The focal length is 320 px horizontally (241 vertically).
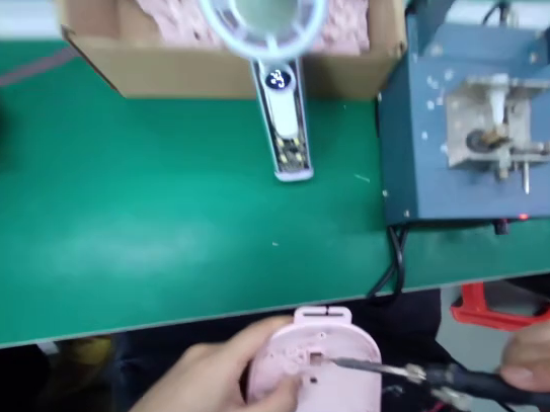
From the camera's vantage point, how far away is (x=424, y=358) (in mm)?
382

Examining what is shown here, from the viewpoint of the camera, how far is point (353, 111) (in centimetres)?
28.7

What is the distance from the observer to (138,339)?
0.383 meters

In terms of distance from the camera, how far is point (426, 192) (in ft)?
0.675

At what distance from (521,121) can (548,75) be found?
0.059 m

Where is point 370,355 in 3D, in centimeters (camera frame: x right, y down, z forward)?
(6.8, 14.3, 20.5)

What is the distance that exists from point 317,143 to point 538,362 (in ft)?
0.812

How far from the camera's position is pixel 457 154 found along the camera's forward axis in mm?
209

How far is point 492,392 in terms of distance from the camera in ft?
0.443

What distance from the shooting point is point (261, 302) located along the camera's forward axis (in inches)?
10.16

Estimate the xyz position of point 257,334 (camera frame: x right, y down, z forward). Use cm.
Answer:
(-1.2, 11.3, 19.9)

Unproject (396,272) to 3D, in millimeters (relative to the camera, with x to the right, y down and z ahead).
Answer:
(105, 76, 256)

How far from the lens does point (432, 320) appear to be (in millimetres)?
380

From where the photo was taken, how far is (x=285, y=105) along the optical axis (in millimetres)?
208
